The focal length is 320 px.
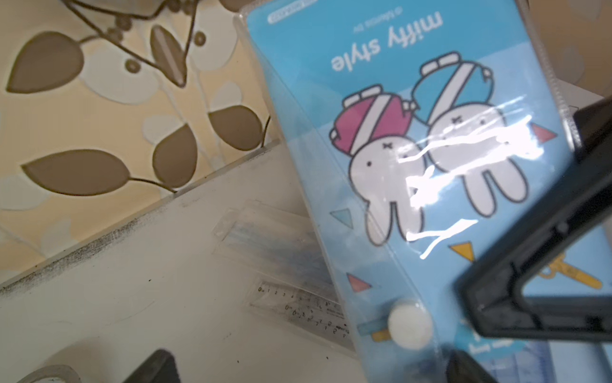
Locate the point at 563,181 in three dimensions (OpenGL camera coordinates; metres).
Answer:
(0.074, 0.003, -0.090)

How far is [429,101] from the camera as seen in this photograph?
9.6 cm

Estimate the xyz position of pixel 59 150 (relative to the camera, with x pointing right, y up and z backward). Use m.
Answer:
(-0.312, 0.048, -0.408)

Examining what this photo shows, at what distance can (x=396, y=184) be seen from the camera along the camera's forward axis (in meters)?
0.099

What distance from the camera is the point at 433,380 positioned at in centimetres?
10.0

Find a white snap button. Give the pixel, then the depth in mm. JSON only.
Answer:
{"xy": [408, 326], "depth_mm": 96}

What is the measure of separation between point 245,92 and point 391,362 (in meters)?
0.454

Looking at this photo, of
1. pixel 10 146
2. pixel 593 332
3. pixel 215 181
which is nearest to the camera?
pixel 593 332

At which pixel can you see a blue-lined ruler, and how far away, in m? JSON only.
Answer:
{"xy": [532, 376], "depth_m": 0.096}

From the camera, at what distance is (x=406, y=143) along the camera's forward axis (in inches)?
3.84

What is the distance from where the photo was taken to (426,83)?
9.7 cm

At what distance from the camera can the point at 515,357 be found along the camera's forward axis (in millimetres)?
96

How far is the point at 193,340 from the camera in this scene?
35.1 cm

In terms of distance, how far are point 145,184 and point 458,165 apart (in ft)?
1.622

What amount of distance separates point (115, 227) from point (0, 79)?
22.8cm

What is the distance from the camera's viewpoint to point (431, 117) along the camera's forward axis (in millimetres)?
96

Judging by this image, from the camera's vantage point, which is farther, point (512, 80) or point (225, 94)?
point (225, 94)

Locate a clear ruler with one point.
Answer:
[301, 311]

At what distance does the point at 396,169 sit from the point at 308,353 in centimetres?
27.6
